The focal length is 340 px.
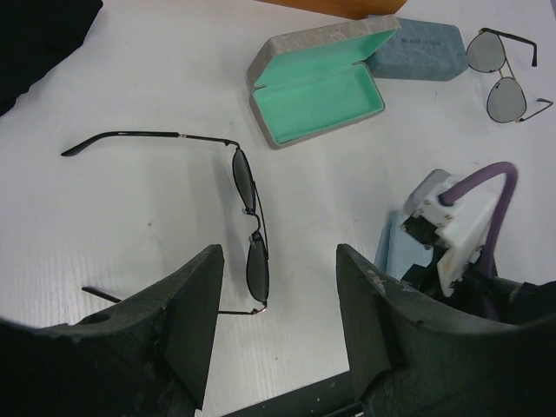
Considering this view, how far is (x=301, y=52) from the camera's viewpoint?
30.4 cm

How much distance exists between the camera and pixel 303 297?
1.117ft

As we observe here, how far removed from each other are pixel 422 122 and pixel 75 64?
40.1 centimetres

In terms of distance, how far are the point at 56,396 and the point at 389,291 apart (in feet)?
0.245

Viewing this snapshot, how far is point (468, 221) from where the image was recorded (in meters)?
0.216

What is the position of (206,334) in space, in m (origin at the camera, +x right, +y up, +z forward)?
(-0.026, -0.043, 0.113)

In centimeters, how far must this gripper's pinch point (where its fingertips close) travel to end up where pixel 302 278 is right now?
20.3

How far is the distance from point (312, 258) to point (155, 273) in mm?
152

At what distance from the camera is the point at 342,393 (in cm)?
33.9

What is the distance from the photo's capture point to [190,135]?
30.5 cm

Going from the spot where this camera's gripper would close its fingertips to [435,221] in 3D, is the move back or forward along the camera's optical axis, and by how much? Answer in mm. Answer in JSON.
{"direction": "forward", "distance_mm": 64}

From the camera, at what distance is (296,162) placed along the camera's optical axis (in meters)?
0.366

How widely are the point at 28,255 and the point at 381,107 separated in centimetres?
38.3

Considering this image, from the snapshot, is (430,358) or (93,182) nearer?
(430,358)

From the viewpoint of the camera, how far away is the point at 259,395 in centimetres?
30.7

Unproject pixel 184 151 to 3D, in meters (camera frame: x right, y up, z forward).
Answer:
(-0.094, 0.053, 0.321)

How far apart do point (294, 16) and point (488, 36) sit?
0.947ft

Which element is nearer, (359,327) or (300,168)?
(359,327)

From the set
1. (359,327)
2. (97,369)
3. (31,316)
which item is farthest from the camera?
(31,316)

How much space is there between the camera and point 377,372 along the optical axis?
0.084m

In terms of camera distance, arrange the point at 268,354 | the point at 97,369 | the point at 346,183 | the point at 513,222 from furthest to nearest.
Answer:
the point at 513,222
the point at 346,183
the point at 268,354
the point at 97,369

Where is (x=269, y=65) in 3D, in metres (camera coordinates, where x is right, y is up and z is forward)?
(-0.012, 0.129, 0.305)

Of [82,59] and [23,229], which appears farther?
[82,59]

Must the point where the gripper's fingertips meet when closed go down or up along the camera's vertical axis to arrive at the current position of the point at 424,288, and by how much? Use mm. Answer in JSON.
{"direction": "down", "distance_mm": 40}

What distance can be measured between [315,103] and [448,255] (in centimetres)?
23.2

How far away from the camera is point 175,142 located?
0.319 meters

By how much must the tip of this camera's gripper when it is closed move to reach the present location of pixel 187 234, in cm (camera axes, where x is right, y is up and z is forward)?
(-8.5, -0.5, 15.9)
